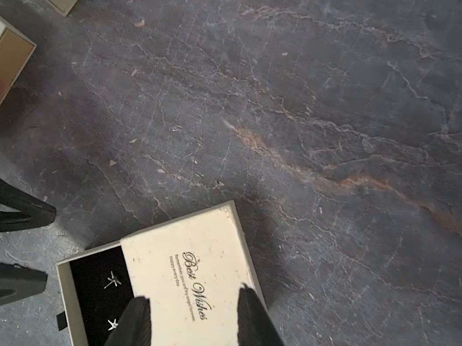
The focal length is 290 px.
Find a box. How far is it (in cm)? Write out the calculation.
Pixel: (183, 262)
Edges: (67, 324), (253, 267)
Span in the image = sqrt((253 - 67)^2 + (324 - 267)^2) = 195 px
Actual span ≈ 13.6 cm
Depth = focal length * actual span / span in the image = 290 * 13.6 / 195 = 20.2 cm
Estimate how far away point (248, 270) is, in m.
0.18
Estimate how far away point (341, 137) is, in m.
0.21
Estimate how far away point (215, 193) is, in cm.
22.6
